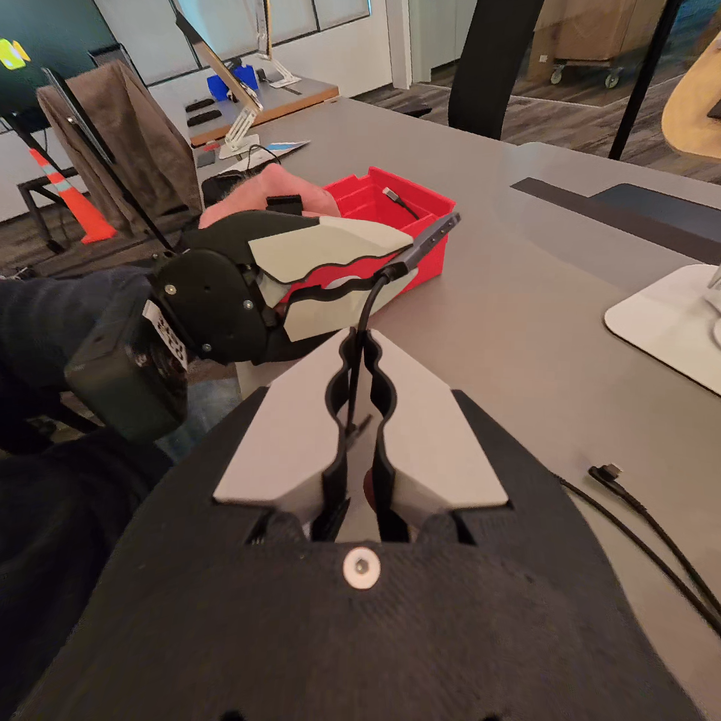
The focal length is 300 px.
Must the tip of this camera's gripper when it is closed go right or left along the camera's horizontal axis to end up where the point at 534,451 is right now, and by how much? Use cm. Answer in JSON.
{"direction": "right", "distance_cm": 15.5}

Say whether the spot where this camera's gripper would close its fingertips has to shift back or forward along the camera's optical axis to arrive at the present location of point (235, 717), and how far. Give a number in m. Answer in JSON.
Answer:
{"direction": "back", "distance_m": 0.116}

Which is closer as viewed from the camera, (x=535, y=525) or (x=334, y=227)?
(x=535, y=525)

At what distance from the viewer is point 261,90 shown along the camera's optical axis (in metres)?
1.831

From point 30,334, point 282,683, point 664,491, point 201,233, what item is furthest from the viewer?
point 30,334

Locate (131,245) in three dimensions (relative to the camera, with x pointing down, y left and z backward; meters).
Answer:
(-1.009, 2.010, -2.661)

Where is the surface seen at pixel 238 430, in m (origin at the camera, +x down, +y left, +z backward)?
(0.018, 0.032, -0.080)

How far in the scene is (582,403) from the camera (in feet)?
0.944

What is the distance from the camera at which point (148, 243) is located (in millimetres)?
2617

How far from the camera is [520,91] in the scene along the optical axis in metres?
3.155

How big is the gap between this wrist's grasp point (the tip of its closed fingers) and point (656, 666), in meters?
0.131

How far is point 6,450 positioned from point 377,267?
1.769 ft

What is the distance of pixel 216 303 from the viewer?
0.588 feet

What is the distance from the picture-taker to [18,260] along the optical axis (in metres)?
2.945

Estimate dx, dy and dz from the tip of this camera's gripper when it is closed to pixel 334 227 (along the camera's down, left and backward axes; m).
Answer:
(-0.057, 0.015, -0.011)

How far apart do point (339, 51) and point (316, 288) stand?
5.484 metres

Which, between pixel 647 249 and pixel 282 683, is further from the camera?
pixel 647 249

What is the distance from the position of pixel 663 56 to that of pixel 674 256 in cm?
441.4

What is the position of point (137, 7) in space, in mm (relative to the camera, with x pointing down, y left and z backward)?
(-3671, 2316, -3144)

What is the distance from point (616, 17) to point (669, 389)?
3829mm

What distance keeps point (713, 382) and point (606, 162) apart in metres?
0.511

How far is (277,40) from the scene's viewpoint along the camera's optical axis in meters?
3.702

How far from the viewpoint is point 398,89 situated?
434.4cm

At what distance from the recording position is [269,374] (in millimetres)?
393

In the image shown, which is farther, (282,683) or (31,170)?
(31,170)

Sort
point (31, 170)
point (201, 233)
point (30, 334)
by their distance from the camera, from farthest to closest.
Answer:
point (31, 170) → point (30, 334) → point (201, 233)

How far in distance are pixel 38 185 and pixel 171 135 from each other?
2280mm
